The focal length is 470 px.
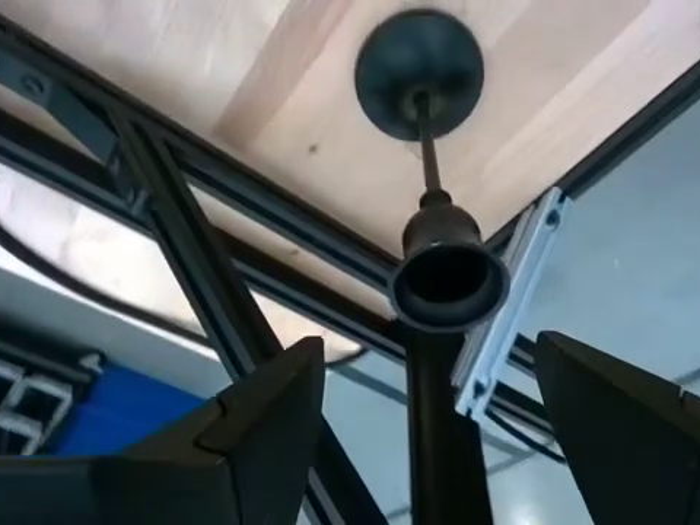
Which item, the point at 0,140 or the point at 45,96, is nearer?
the point at 45,96

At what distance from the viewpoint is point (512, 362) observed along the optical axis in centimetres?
40.3

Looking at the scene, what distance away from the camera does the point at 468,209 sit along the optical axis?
319 mm

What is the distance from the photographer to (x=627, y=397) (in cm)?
6.9

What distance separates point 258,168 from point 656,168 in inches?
10.04

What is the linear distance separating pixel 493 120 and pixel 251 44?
0.144 meters

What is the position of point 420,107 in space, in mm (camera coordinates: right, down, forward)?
(39, -85, 258)

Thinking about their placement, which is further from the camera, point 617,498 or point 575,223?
point 575,223

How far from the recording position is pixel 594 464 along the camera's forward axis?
0.080 metres

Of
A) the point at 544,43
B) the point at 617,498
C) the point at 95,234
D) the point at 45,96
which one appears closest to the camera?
the point at 617,498

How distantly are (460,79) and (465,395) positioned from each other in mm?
183

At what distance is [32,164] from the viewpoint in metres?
0.309

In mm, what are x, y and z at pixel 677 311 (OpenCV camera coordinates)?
(271, 40, 370)

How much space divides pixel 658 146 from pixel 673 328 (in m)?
0.190

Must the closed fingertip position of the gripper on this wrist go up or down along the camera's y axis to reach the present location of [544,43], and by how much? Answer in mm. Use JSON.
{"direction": "up", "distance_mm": 137}

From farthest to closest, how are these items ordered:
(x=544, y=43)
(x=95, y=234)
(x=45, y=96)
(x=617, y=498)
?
(x=95, y=234) → (x=45, y=96) → (x=544, y=43) → (x=617, y=498)

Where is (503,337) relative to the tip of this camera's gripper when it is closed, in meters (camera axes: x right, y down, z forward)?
(0.079, 0.027, 0.183)

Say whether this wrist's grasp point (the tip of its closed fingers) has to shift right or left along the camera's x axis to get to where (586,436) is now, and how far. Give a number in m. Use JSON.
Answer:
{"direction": "right", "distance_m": 0.025}

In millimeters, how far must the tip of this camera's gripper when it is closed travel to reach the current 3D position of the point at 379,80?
192

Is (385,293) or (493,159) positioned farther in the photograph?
(385,293)

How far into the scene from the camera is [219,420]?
0.222 ft

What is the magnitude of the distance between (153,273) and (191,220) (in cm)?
15.1

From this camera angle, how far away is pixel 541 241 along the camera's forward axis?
0.983 feet

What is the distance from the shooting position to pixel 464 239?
0.136 m

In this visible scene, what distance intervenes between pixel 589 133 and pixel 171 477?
0.974 ft

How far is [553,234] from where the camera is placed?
301 mm

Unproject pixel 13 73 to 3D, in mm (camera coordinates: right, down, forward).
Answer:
(-180, -101, 265)
